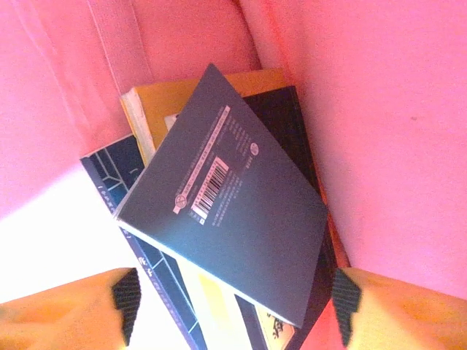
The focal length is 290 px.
Rotate this picture by 180°. Which side is the navy book at pixel <109, 171> on relative to the grey book at pixel <226, 211>, right or left? Return JSON.

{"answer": "right"}

A horizontal scan of the image sees the grey book at pixel <226, 211> before the navy book at pixel <109, 171>. At which edge, right or left, does the scan finish? Return JSON.

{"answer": "left"}

With y measured downward from the top of the image, whose center has the higher y number, the yellow book at pixel <164, 102> or the navy book at pixel <109, 171>? Return JSON.

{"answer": "the navy book"}

